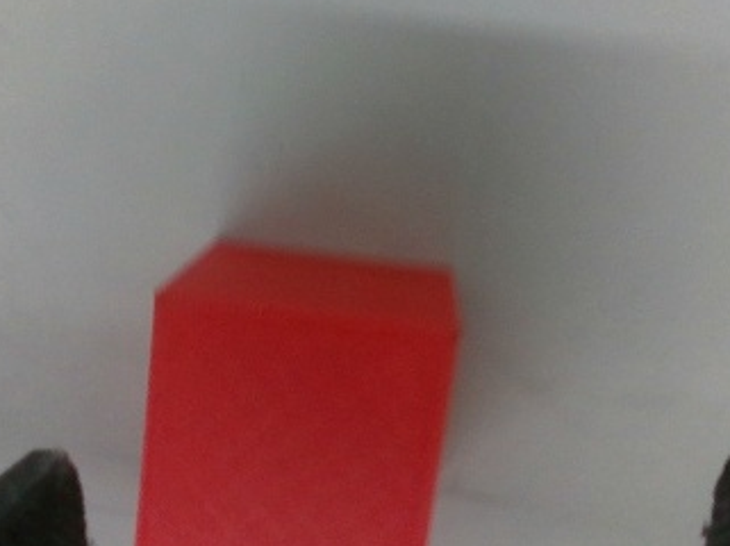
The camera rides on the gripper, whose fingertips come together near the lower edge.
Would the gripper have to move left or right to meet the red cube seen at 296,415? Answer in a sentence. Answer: Relative to the end effector, the red cube seen at 296,415 falls on the left.
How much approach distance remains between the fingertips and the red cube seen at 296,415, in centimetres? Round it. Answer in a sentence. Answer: In the gripper's forward direction, the gap from the tips to the red cube seen at 296,415 measures 4 centimetres.
